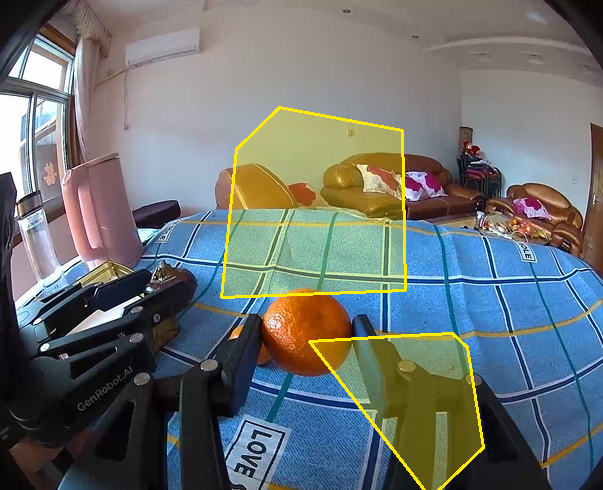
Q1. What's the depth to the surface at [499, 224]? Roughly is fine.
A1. Estimated at 1310 mm.

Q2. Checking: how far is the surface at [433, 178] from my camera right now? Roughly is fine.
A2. I'd say 2529 mm.

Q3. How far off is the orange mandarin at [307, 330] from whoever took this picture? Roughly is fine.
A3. It's about 99 mm away.

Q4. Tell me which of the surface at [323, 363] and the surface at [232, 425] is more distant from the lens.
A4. The farther one is the surface at [232, 425].

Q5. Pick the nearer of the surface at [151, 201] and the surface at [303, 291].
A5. That's the surface at [303, 291].

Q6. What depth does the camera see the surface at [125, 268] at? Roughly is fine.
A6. I'd say 261 mm.

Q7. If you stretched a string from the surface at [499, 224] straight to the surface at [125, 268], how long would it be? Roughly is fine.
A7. About 2046 mm, straight-line.

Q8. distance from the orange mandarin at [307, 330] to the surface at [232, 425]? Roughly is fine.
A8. Best guess: 110 mm.

